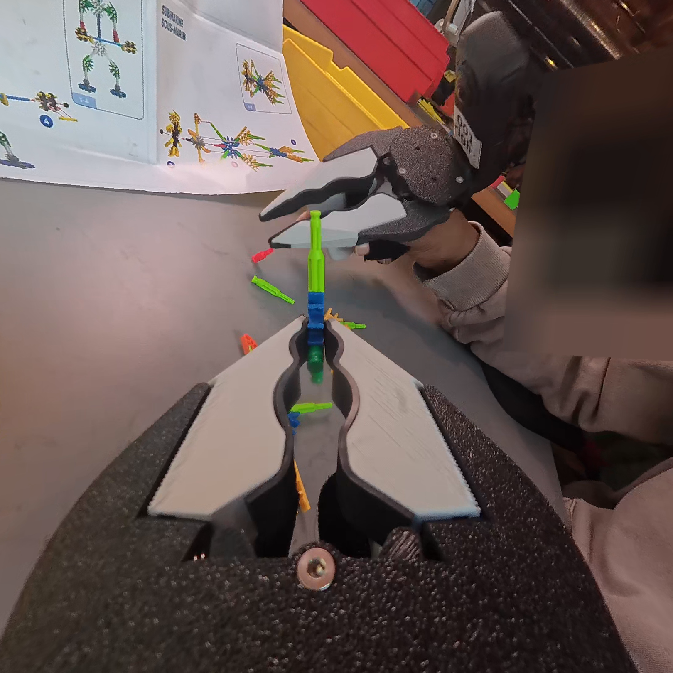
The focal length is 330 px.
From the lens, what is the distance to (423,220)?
26.0cm

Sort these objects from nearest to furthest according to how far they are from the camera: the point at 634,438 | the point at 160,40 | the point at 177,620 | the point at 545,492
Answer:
the point at 177,620 < the point at 160,40 < the point at 545,492 < the point at 634,438

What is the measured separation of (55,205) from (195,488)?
0.728ft

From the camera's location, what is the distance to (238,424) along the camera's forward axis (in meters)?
0.081

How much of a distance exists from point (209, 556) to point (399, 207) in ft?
0.836

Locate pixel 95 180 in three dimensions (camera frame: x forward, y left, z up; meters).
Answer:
(0.228, 0.165, 0.105)

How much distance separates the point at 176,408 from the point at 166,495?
26 mm

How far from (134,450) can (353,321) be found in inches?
10.04

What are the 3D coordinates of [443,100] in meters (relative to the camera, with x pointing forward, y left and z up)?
(1.466, -0.433, 0.960)

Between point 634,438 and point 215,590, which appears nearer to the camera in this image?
point 215,590

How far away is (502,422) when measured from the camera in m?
0.373

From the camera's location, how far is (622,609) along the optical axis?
230 mm

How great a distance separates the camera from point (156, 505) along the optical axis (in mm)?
61

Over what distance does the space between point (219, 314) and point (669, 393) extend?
415 millimetres

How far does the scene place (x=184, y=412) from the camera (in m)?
0.083

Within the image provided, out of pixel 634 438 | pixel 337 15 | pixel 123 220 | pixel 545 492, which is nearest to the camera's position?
pixel 123 220

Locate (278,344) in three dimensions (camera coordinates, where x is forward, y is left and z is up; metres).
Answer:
(0.113, 0.020, -0.003)

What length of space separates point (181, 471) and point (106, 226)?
0.207 meters

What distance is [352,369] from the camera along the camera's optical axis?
104mm

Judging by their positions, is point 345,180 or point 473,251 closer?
point 345,180

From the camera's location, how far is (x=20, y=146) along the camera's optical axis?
0.207 m

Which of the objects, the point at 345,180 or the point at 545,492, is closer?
the point at 345,180

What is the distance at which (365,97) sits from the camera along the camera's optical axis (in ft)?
1.899
